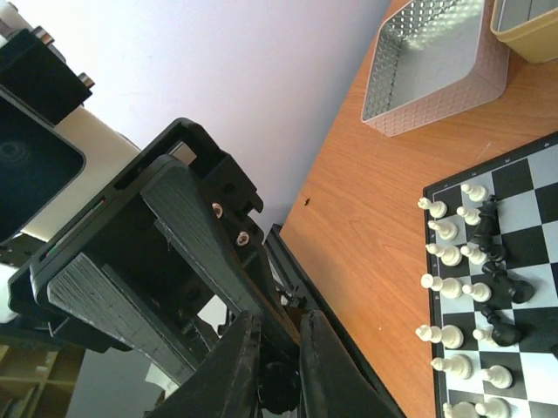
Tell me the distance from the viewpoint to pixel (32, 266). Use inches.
I'd say 4.9 inches.
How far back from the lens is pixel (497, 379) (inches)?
About 10.0 inches from the camera.
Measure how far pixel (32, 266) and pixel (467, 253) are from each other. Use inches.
Straight line: 12.0 inches.
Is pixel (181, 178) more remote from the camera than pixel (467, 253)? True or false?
false
